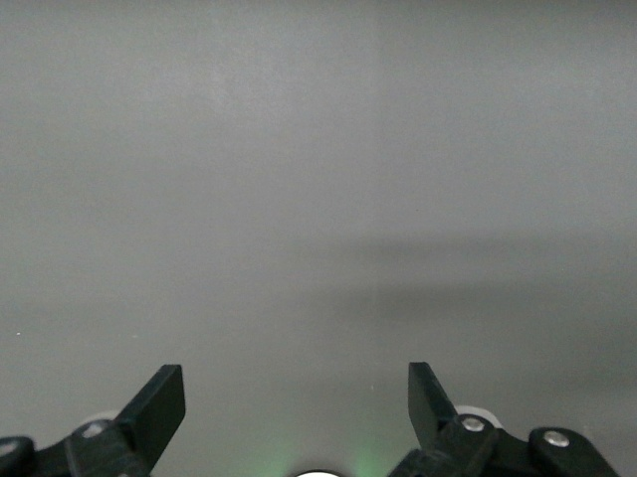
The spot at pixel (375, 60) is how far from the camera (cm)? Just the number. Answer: 50.8
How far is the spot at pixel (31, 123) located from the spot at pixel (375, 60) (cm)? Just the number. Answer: 48.3
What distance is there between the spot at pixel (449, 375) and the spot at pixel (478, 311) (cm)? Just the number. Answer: 11.6
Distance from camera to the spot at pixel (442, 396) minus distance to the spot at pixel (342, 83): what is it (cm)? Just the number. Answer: -39.3
